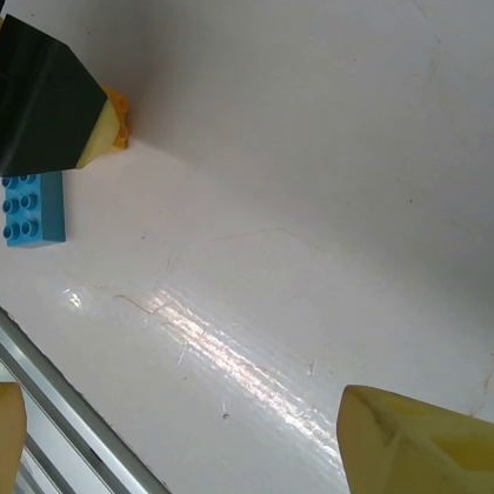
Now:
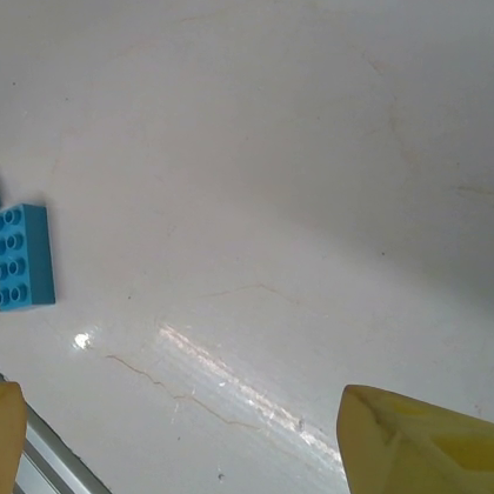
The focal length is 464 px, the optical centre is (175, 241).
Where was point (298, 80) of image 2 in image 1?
[336, 20]
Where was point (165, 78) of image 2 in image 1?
[195, 14]
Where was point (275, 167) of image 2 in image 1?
[306, 109]
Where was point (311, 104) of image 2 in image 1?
[348, 45]
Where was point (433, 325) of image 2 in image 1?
[456, 273]
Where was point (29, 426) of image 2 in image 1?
[32, 362]
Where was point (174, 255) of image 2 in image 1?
[193, 196]
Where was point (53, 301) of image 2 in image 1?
[63, 239]
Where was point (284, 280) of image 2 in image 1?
[305, 224]
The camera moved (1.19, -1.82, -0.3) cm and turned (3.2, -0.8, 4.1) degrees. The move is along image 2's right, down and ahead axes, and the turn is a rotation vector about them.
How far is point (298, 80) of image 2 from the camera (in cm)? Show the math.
Same point in image 1: (336, 20)
Lens distortion: small
With the camera's turn undone = (336, 20) rotated by (-3.2, 0.8, -4.1) degrees = (324, 39)
Parallax in y = 39 - 80 = -41 px
Pixels from centre = 39 - 241 = -202 px
Depth = (focal length · move down - pixels from centre · move ahead) / parallax = (464 · (-1.82) - (-202) · (-0.3)) / (-41) = (-844.48 - 60.6) / (-41) = -905.08 / (-41) = 22.1 cm
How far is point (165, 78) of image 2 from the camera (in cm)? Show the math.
Same point in image 1: (195, 14)
Lens distortion: small
With the camera's turn undone = (195, 14) rotated by (-3.2, 0.8, -4.1) degrees = (186, 44)
Parallax in y = 44 - 78 = -34 px
Pixels from centre = 44 - 241 = -197 px
Depth = (focal length · move down - pixels from centre · move ahead) / parallax = (464 · (-1.82) - (-197) · (-0.3)) / (-34) = (-844.48 - 59.1) / (-34) = -903.58 / (-34) = 26.6 cm
